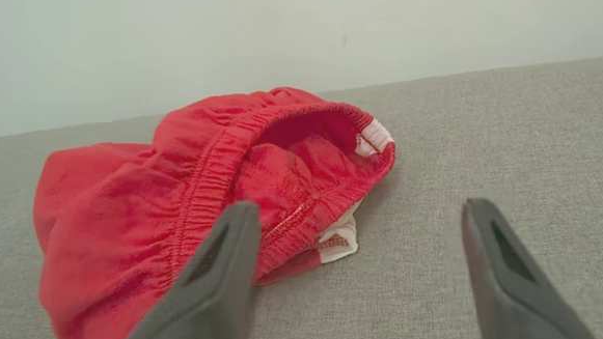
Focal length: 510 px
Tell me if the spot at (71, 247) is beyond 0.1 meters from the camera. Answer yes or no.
yes
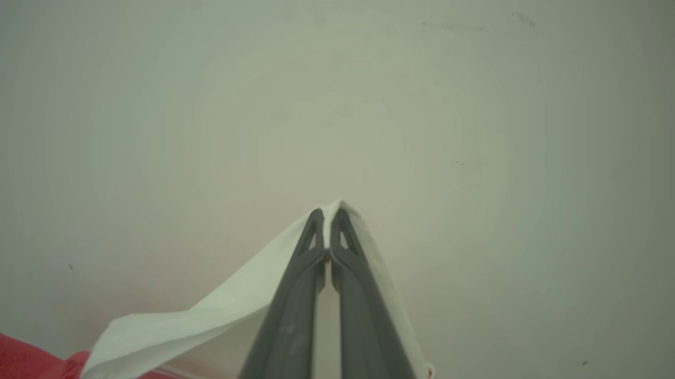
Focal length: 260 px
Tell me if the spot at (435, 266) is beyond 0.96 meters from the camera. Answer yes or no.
no
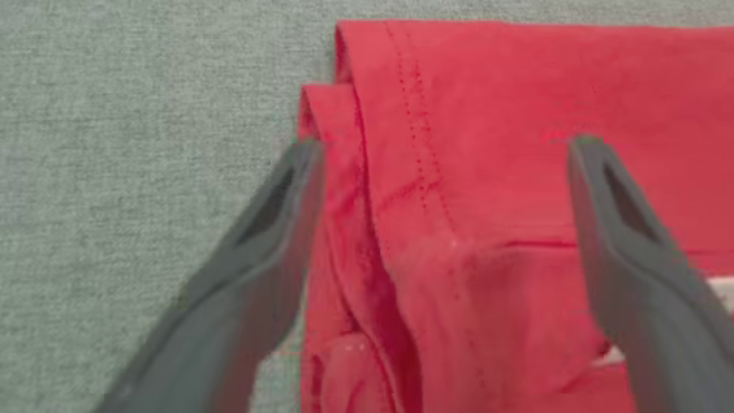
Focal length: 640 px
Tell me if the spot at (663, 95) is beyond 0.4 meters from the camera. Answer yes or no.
no
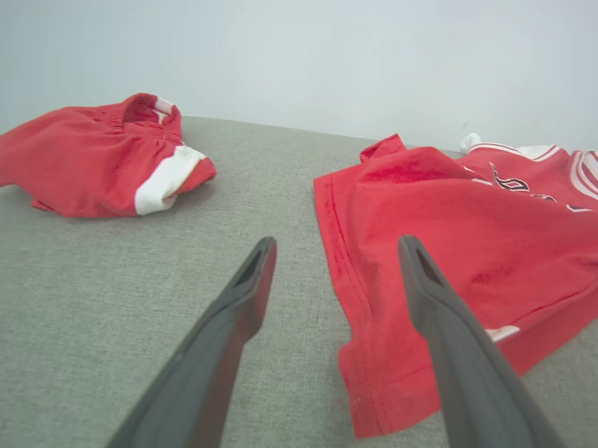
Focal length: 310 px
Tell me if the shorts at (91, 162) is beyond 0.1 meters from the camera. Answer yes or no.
yes
